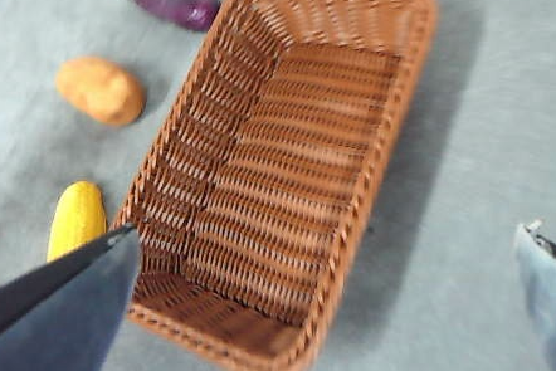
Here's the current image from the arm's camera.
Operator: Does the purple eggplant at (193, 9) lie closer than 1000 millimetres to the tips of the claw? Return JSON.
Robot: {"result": true}
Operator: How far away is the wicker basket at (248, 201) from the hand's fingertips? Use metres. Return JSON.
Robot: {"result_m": 0.322}
